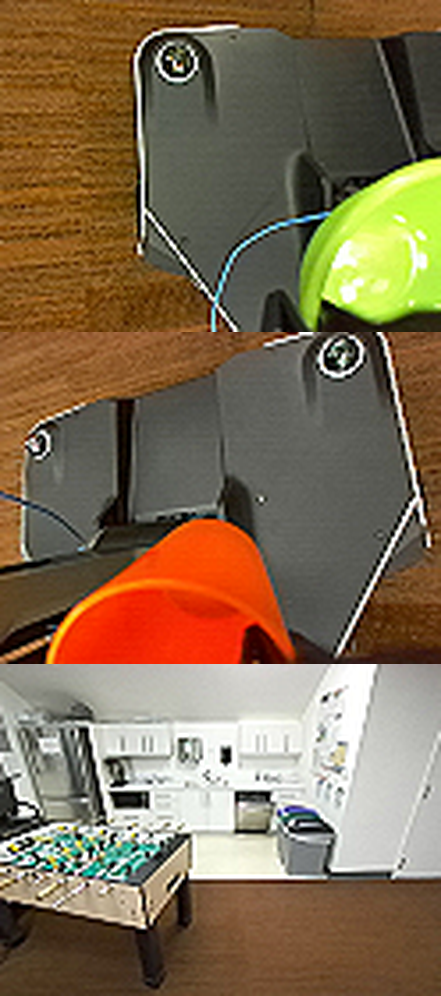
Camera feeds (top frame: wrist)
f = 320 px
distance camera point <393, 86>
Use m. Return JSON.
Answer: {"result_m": 0.526}
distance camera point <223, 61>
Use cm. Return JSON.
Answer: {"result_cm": 45.7}
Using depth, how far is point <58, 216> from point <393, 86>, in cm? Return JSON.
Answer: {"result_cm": 65.2}
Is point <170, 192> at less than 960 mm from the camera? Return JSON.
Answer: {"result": true}
